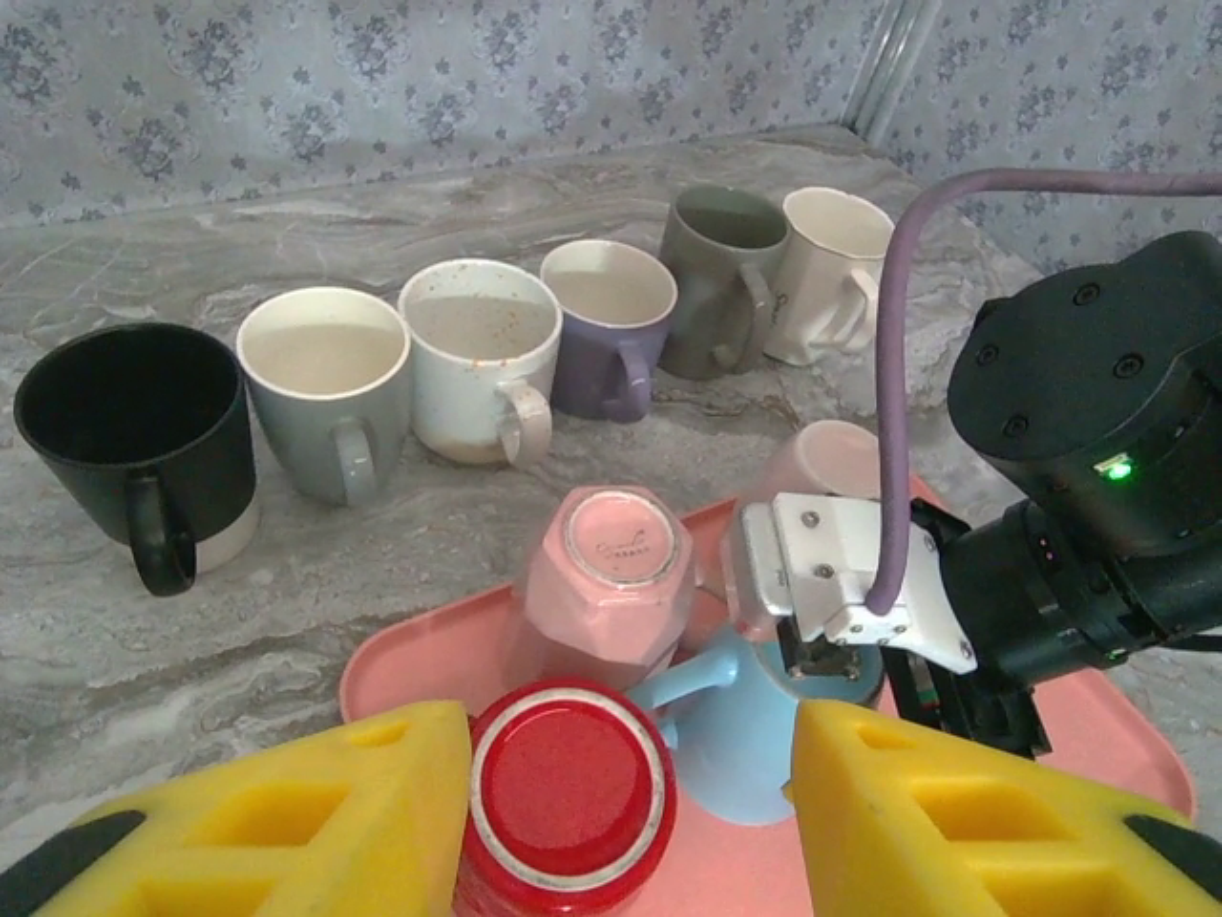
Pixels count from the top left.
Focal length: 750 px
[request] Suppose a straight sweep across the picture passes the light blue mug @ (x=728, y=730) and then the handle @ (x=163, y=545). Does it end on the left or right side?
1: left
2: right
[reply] 1
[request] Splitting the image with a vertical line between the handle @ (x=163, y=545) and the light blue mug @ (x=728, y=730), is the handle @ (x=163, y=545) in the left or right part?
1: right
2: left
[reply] 2
